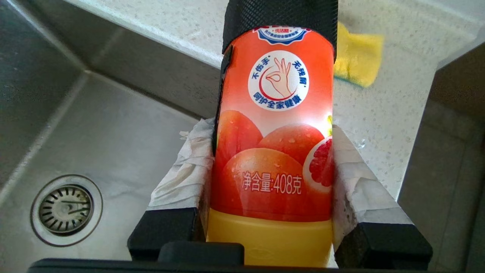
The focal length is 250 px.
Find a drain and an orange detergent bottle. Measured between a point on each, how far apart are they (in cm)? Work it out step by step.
Drain: at (66, 211), depth ≈ 40.6 cm
Orange detergent bottle: at (270, 214), depth ≈ 9.4 cm
Offset across the image ≈ 31.9 cm
Depth offset = 40.6 − 9.4 = 31.2 cm
Total distance = √(offset across the image² + depth offset²) = √(31.9² + 31.2²) = 44.6 cm
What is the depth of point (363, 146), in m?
0.25
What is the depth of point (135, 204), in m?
0.42
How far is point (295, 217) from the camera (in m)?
0.09
